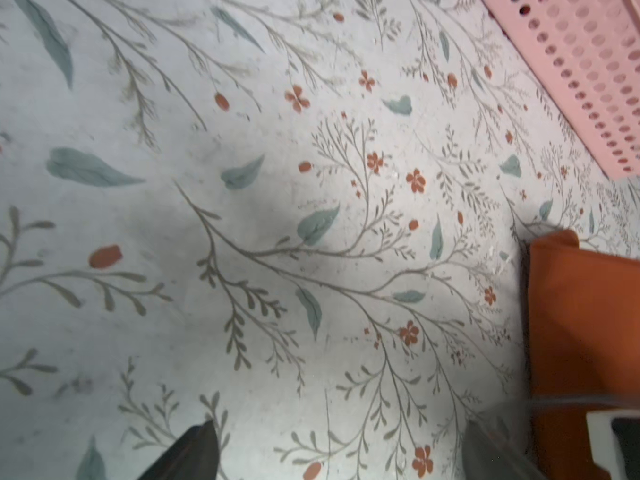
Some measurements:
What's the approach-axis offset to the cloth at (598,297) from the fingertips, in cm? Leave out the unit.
13.6
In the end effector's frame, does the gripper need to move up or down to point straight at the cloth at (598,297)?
down
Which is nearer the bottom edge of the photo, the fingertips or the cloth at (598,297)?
the fingertips
